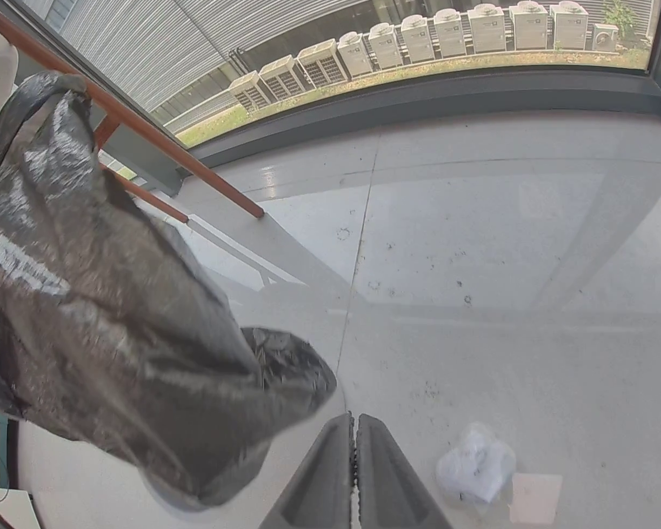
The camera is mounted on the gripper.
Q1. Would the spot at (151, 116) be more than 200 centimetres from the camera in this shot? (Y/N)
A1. N.

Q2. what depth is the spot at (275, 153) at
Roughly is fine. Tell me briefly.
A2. Relative to the camera, the spot at (275, 153) sits at a depth of 79 centimetres.

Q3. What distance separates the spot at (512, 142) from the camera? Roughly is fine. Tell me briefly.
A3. The camera sees the spot at (512, 142) at a depth of 46 centimetres.

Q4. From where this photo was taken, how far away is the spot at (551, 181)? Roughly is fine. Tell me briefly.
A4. Relative to the camera, the spot at (551, 181) sits at a depth of 39 centimetres.

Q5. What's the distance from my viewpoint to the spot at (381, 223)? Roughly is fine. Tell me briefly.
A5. Relative to the camera, the spot at (381, 223) sits at a depth of 52 centimetres.

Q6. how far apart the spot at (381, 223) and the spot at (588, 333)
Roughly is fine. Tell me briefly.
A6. Straight-line distance, the spot at (381, 223) to the spot at (588, 333): 39 centimetres.

